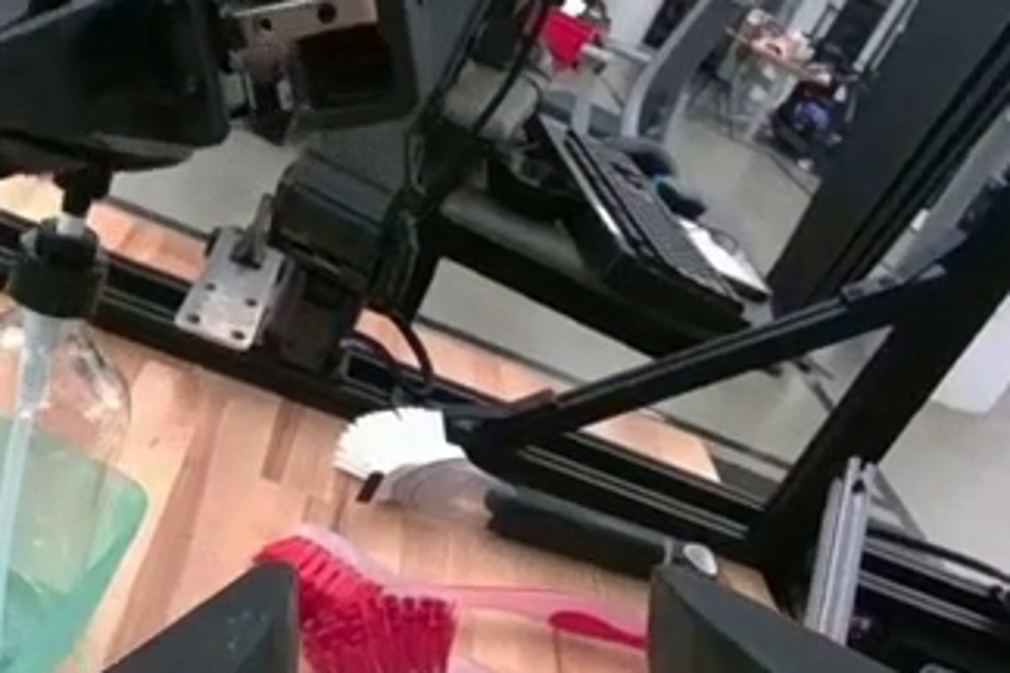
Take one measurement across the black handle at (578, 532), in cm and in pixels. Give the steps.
True size: about 12.2 cm
Opposite edges: (488, 505), (667, 560)
Size in the image = sqrt((667 - 488)^2 + (560 - 505)^2) = 187 px
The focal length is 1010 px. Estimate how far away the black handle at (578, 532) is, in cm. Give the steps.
Depth = focal length * true size / size in the image = 1010 * 12.2 / 187 = 65.9 cm
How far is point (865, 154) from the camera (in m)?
3.938
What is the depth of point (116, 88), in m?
0.269
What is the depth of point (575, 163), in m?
1.082
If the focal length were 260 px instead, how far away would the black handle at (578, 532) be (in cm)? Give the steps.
Depth = focal length * true size / size in the image = 260 * 12.2 / 187 = 17.0 cm
